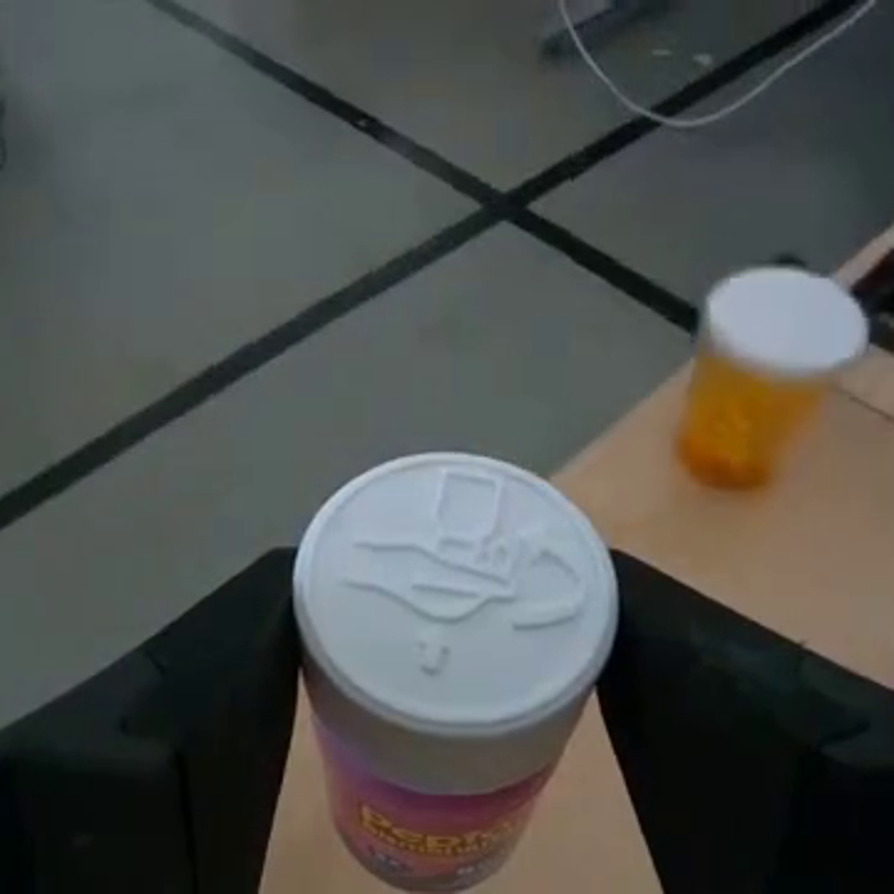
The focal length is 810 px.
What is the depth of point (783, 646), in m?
0.077
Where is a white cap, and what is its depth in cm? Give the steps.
Location: (783, 319)
Edge pixels: (708, 298), (862, 345)
Size in the image = √((862 - 708)² + (345 - 298)²) = 161 px
Physical size ≈ 4.5 cm
Depth = focal length · physical size / size in the image = 810 · 4.5 / 161 = 22.6 cm
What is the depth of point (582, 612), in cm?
8.9
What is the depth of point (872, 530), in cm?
26.9
